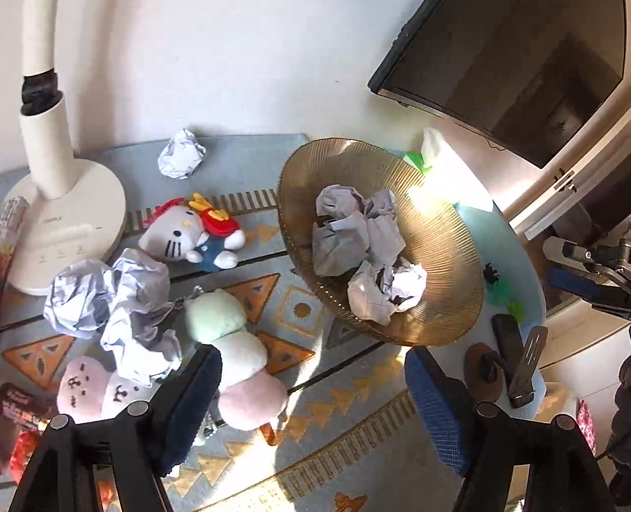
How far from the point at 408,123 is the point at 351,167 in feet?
0.77

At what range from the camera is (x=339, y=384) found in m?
0.26

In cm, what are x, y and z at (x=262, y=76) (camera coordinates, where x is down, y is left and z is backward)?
(-21.3, 6.2, -30.4)

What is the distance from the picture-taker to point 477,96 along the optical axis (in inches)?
13.16

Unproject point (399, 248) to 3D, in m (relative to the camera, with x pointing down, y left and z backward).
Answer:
(-0.008, -0.090, -0.311)

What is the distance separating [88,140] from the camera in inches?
9.74

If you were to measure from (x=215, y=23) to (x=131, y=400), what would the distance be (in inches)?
13.06

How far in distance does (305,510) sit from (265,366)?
13.3 cm

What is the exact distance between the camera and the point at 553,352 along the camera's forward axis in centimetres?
163.6

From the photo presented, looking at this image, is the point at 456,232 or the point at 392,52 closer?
the point at 392,52

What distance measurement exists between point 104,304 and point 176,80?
238mm

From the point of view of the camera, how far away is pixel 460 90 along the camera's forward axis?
0.31 m

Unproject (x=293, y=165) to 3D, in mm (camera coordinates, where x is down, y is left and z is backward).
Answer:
(-91, 22, -290)

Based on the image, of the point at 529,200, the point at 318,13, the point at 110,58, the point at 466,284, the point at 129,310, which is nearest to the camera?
the point at 129,310

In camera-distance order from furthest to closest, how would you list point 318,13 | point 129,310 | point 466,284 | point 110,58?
point 466,284, point 318,13, point 110,58, point 129,310

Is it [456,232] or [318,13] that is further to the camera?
[456,232]

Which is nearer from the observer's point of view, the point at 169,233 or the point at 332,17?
the point at 169,233

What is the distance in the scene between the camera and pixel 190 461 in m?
0.17

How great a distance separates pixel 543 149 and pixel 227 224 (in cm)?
88.5

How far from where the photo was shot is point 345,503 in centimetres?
19.3

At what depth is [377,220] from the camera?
301mm

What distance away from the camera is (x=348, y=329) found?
0.965 feet

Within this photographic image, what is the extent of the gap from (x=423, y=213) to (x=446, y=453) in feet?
1.18
